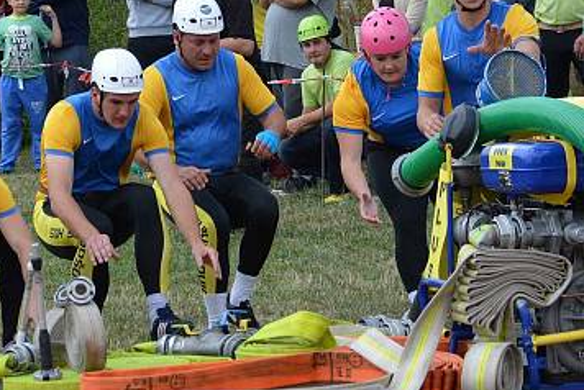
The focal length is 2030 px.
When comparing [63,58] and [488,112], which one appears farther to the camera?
[63,58]

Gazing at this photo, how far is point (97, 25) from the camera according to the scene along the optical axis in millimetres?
19133

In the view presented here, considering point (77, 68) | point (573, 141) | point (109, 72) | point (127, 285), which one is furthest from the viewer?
point (77, 68)

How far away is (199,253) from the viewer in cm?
898

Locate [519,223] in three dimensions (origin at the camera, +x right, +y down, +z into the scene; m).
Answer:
(0.86, 0.11, 7.77)

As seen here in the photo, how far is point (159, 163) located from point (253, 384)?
5.92 ft

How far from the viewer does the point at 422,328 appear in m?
7.64

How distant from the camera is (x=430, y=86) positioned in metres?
9.33

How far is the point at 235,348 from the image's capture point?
8.17 meters

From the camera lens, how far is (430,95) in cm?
932

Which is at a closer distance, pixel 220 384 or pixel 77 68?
pixel 220 384

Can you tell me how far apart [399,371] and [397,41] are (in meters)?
2.44

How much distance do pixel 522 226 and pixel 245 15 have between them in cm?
686

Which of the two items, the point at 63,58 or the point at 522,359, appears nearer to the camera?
the point at 522,359

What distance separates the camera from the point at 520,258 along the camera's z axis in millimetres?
7601

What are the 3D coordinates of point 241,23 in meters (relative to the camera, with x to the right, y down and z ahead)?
(-0.35, -1.22, 14.37)

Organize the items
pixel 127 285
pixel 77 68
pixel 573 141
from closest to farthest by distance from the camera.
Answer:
pixel 573 141
pixel 127 285
pixel 77 68

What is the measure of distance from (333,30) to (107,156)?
5.55 metres

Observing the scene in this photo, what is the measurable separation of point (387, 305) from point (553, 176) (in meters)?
3.32

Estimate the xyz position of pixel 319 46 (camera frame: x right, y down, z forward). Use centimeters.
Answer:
(19, -102, 1390)

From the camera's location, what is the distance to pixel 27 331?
8.45 metres

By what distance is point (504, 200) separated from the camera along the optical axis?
26.8ft

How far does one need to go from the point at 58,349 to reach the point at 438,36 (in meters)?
2.37
